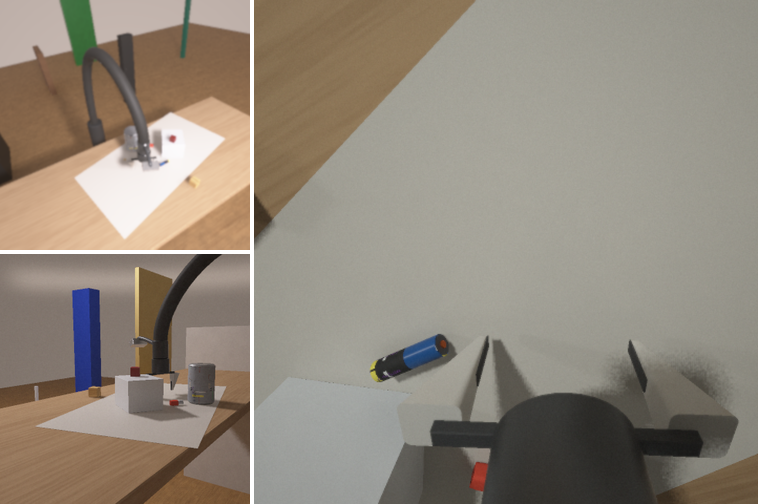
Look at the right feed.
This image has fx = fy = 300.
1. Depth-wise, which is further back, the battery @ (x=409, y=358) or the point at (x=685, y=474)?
In terms of distance to the camera, between the battery @ (x=409, y=358) and the point at (x=685, y=474) the larger belongs to the point at (x=685, y=474).
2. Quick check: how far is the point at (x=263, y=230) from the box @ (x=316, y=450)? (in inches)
The straight-line distance between the point at (x=263, y=230) and the box @ (x=316, y=450) is 5.0 in.
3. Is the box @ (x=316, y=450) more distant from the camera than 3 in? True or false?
true
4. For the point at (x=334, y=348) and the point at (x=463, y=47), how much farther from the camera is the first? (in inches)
How much farther the point at (x=334, y=348) is than the point at (x=463, y=47) from the camera: 3.0 in.
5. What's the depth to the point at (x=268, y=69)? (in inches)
The range from the camera to the point at (x=268, y=69) is 5.8 in.
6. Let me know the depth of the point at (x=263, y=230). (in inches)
Along the camera's viewing axis, the point at (x=263, y=230) is 7.1 in out.
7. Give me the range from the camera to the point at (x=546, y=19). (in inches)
Looking through the camera, the point at (x=546, y=19) is about 4.9 in away.
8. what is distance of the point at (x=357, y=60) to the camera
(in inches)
From where the picture was taken, the point at (x=357, y=60) is about 5.6 in away.
